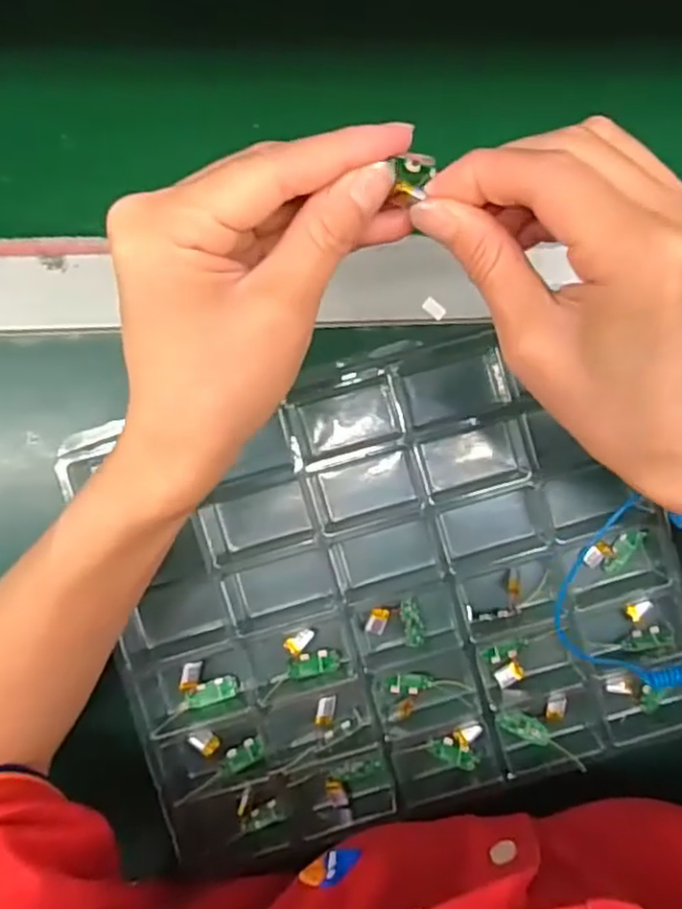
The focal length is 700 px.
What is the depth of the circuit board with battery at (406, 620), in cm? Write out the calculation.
Edge pixels: (364, 626), (425, 626)
True size: about 3.3 cm
Size in pixels = 425 - 364 = 61 px
Depth = focal length * true size / size in pixels = 700 * 3.3 / 61 = 37.9 cm
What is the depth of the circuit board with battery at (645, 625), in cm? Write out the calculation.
Edge pixels: (647, 598), (647, 651)
True size: about 2.9 cm
Size in pixels = 651 - 598 = 53 px
Depth = focal length * true size / size in pixels = 700 * 2.9 / 53 = 38.3 cm
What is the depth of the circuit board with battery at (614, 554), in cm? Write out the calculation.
Edge pixels: (583, 564), (644, 540)
True size: about 3.6 cm
Size in pixels = sqrt((644 - 583)^2 + (564 - 540)^2) = 66 px
Depth = focal length * true size / size in pixels = 700 * 3.6 / 66 = 38.2 cm
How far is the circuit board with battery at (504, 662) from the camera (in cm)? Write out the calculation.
Edge pixels: (504, 642), (504, 689)
True size: about 2.6 cm
Size in pixels = 689 - 642 = 47 px
Depth = focal length * true size / size in pixels = 700 * 2.6 / 47 = 38.7 cm
